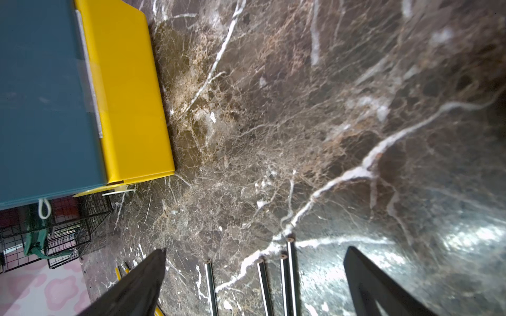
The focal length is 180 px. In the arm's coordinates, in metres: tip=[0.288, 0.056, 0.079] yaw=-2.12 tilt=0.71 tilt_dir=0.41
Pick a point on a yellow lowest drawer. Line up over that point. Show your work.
Yellow lowest drawer: pixel (136, 145)
Spot straight below the gripper: (299, 216)
Error right in the image ≈ -0.169 m
Error up in the image ≈ 0.055 m
Image right, in the arm's axes = (cos(yaw), sin(yaw)) = (cos(-2.12), sin(-2.12)) = (-0.522, -0.853)
Image up, in the arm's axes = (-sin(yaw), cos(yaw)) = (0.853, -0.522)
Move = error right × image right + error up × image up = -0.169 × (-0.522, -0.853) + 0.055 × (0.853, -0.522) = (0.135, 0.115) m
New position = tip + move = (0.288, 0.056) + (0.135, 0.115) = (0.423, 0.171) m
Length of the move = √(0.135² + 0.115²) = 0.177 m
Lined up already (within 0.02 m)? 0.177 ≥ 0.02, so no
